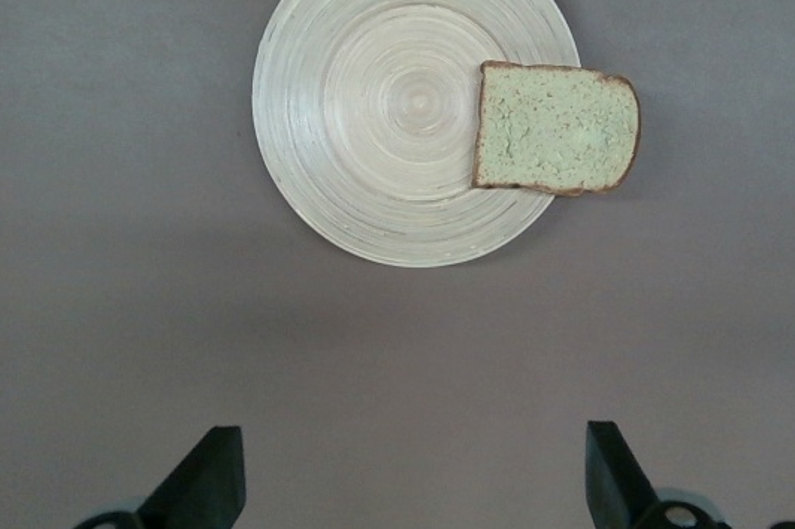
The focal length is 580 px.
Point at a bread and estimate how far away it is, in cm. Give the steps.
Pixel: (556, 127)
Opposite edges: (478, 124), (639, 137)
Apparent span = √((639 - 478)² + (137 - 124)²) = 162 px
Actual span ≈ 14.1 cm
Depth = focal length · actual span / apparent span = 580 · 14.1 / 162 = 50.5 cm
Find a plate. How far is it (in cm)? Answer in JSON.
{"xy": [375, 103], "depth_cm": 55.0}
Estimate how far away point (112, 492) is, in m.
0.621
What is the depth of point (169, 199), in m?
0.575
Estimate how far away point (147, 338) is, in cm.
59.6
